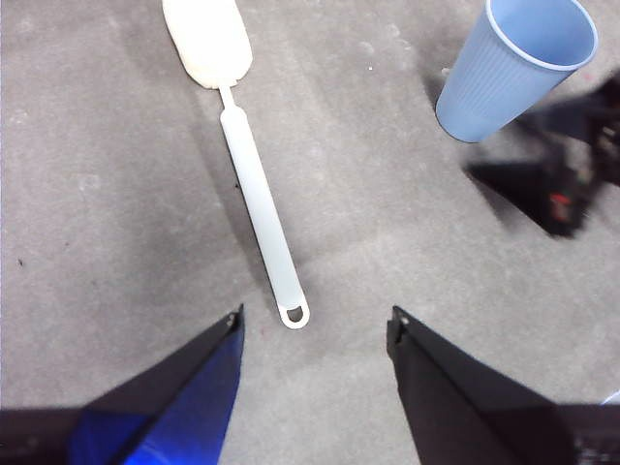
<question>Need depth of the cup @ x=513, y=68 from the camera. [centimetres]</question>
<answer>28.0 centimetres.</answer>
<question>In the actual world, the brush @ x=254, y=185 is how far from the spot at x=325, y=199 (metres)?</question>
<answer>0.058 metres.</answer>
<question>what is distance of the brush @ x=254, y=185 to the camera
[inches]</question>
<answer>12.1 inches.</answer>
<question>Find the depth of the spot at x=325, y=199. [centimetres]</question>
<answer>33.7 centimetres.</answer>
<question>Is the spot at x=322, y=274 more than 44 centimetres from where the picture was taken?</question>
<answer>No.</answer>
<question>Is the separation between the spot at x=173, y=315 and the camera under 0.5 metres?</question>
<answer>Yes.</answer>
